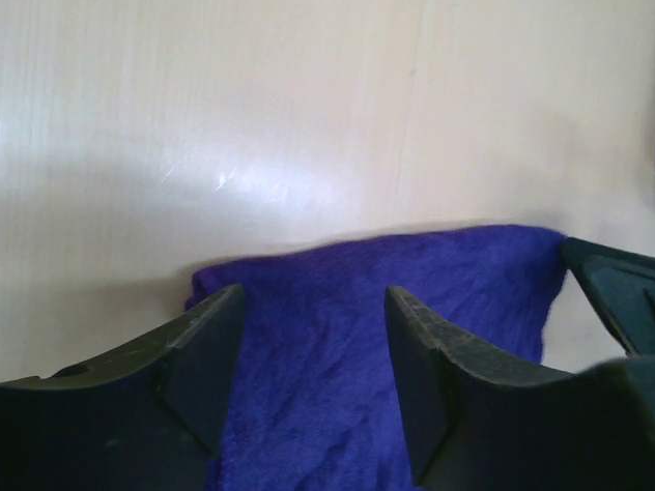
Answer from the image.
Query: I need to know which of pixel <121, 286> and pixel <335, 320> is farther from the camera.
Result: Pixel <335, 320>.
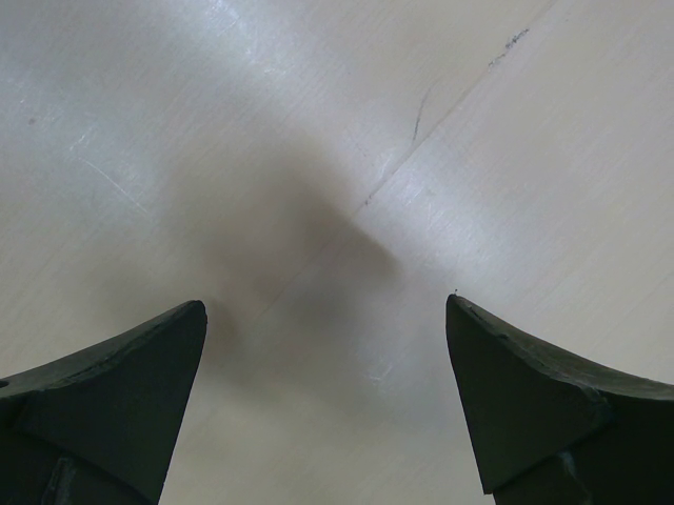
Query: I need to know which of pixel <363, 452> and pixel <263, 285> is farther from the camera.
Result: Pixel <363, 452>.
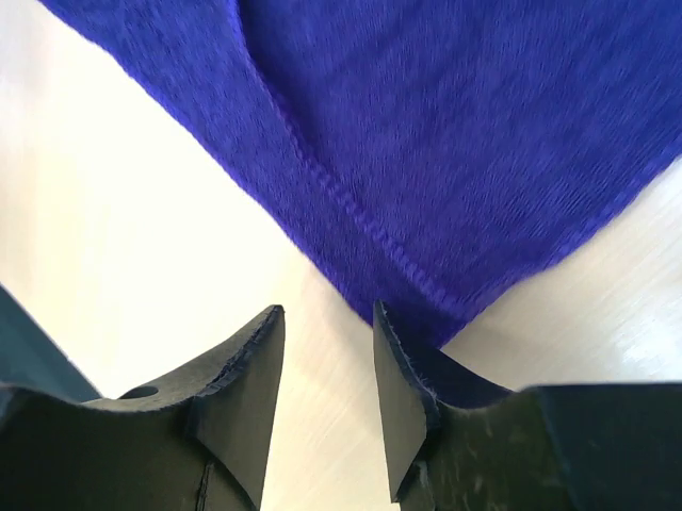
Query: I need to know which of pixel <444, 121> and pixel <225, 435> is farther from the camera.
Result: Pixel <444, 121>.
